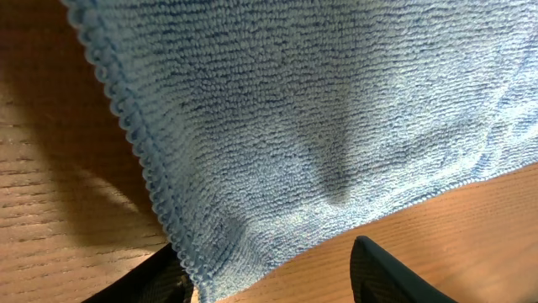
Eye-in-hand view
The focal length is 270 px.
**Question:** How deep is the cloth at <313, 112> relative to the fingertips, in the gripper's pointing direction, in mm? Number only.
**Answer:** 11

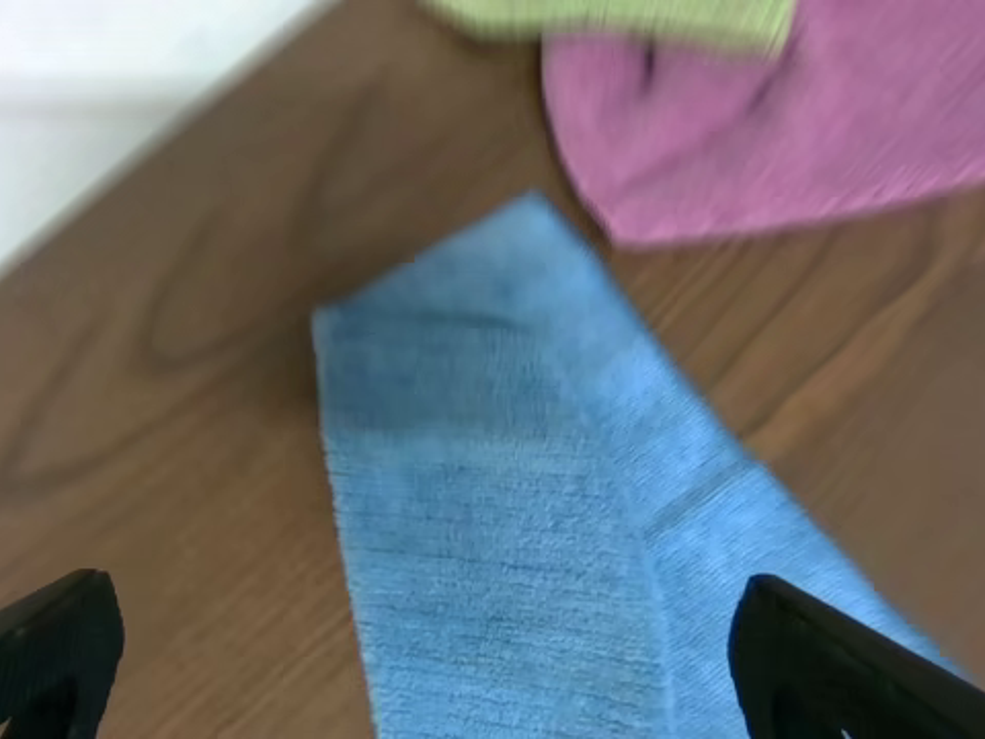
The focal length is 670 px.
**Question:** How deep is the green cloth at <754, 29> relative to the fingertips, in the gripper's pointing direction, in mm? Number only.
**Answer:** 270

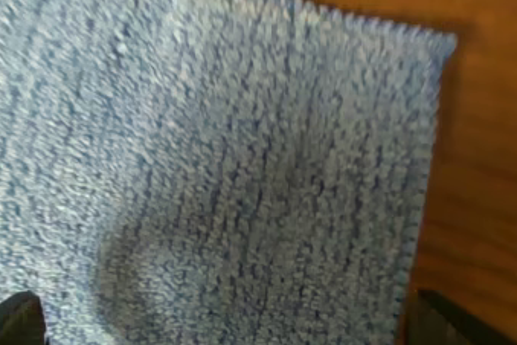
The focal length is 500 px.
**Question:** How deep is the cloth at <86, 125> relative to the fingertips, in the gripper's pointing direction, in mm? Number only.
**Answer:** 36

